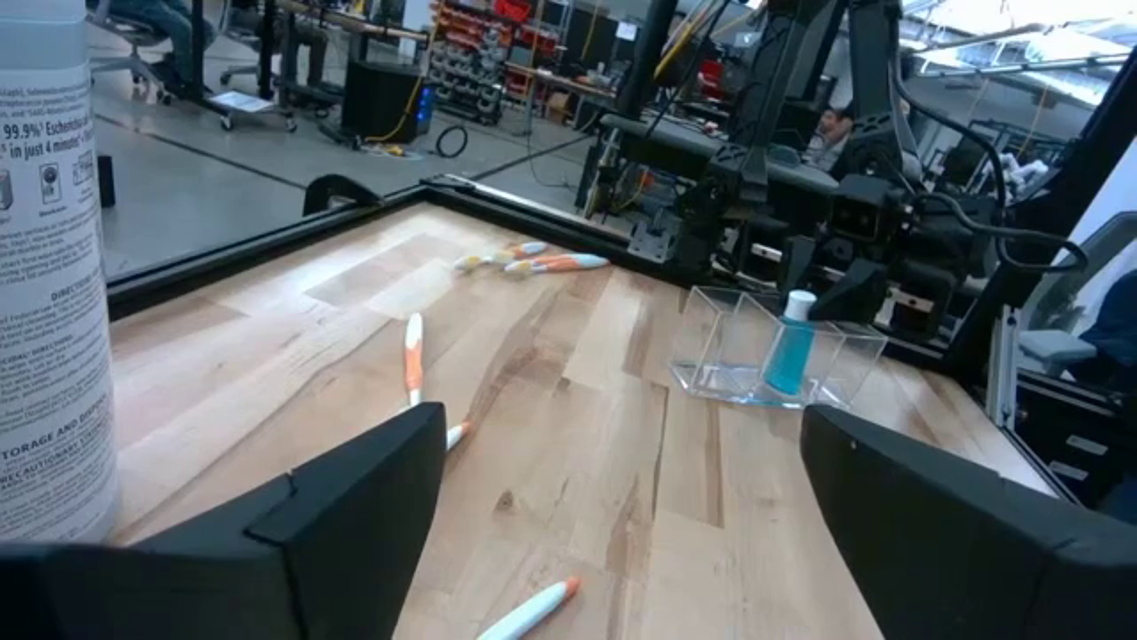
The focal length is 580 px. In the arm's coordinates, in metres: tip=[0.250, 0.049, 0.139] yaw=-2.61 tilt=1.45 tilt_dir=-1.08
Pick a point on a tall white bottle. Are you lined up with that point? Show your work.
Tall white bottle: pixel (45, 267)
Spot straight below the gripper: below the image
Error right in the image ≈ -0.162 m
Error up in the image ≈ 0.068 m
Image right, in the arm's axes = (cos(yaw), sin(yaw)) = (cos(-2.61), sin(-2.61)) = (-0.862, -0.507)
Image up, in the arm's axes = (-sin(yaw), cos(yaw)) = (0.507, -0.862)
Move = error right × image right + error up × image up = -0.162 × (-0.862, -0.507) + 0.068 × (0.507, -0.862) = (0.174, 0.024) m
Target = tip + move = (0.250, 0.049) + (0.174, 0.024) = (0.424, 0.073) m
Length of the move = √(0.174² + 0.024²) = 0.176 m
Lined up (within 0.02 m)? 0.176 ≥ 0.02, so no
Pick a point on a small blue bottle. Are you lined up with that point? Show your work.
Small blue bottle: pixel (791, 349)
Spot straight below the gripper: below the image
Error right in the image ≈ 0.199 m
Error up in the image ≈ 0.307 m
Image right, in the arm's axes = (cos(yaw), sin(yaw)) = (cos(-2.61), sin(-2.61)) = (-0.862, -0.507)
Image up, in the arm's axes = (-sin(yaw), cos(yaw)) = (0.507, -0.862)
Move = error right × image right + error up × image up = 0.199 × (-0.862, -0.507) + 0.307 × (0.507, -0.862) = (-0.016, -0.366) m
Target = tip + move = (0.250, 0.049) + (-0.016, -0.366) = (0.234, -0.317) m
Length of the move = √((-0.016)² + (-0.366)²) = 0.366 m
Lined up (within 0.02 m)? 0.366 ≥ 0.02, so no
